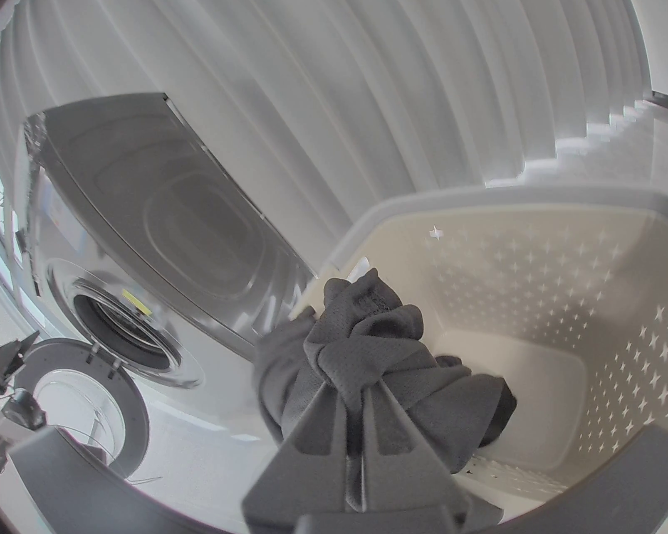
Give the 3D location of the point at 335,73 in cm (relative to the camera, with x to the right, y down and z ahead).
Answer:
(-0.8, -49.6, 43.4)

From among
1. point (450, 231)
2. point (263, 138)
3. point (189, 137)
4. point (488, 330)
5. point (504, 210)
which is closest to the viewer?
point (504, 210)

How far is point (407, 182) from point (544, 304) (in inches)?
19.71

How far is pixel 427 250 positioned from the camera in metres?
0.30

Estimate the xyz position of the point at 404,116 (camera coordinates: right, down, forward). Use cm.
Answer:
(18.7, -41.2, 49.5)

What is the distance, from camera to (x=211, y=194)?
0.45 meters

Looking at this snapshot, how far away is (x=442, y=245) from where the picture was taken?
0.902 ft

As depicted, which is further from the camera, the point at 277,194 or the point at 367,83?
the point at 277,194

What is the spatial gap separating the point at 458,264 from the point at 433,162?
0.46m

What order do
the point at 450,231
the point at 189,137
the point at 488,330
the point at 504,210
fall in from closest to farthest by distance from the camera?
the point at 504,210 < the point at 450,231 < the point at 488,330 < the point at 189,137

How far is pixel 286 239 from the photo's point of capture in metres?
0.66

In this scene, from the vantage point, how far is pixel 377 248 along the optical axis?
29.6 centimetres

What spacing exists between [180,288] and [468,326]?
1.765ft

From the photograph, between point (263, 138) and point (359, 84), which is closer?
point (359, 84)

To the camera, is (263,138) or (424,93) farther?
(263,138)

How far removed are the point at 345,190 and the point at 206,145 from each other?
1.320 ft

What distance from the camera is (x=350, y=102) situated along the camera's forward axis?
1.592 feet

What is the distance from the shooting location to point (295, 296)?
585 mm

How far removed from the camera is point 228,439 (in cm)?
58.0

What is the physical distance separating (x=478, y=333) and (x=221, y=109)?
841 mm

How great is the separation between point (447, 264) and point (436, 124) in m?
0.46

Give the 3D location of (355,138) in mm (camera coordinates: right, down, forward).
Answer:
(59, -377, 569)

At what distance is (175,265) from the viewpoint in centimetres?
31.0
